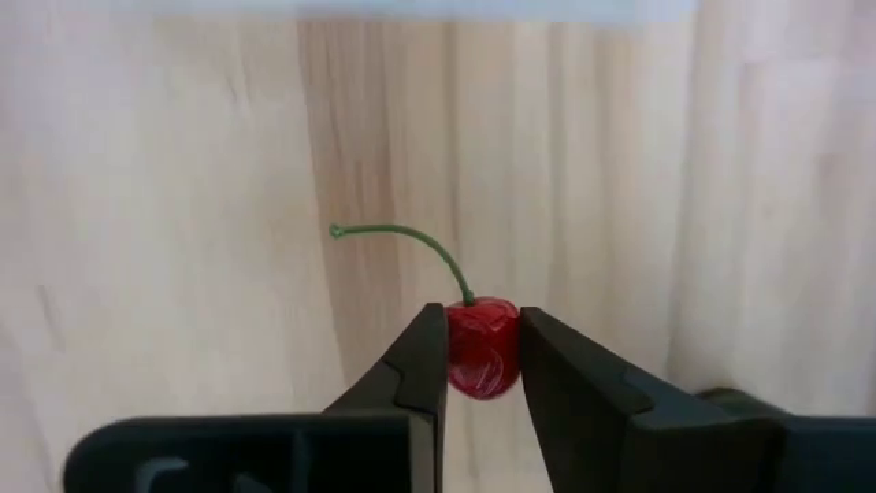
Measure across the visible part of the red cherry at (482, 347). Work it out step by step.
Real span ≈ 2.3 cm
Endpoints: (482, 297), (484, 399)
Apparent span = sqrt((484 - 482)^2 + (399 - 297)^2) = 102 px
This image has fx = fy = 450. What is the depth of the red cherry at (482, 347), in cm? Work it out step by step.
Distance from the camera = focal length * real span / apparent span = 450 * 2.3 / 102 = 10.1 cm
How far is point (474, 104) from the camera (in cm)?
16.5
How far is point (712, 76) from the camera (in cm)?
17.6
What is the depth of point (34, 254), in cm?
15.3
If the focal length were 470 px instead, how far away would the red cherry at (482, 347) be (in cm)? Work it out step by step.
Distance from the camera = focal length * real span / apparent span = 470 * 2.3 / 102 = 10.6 cm
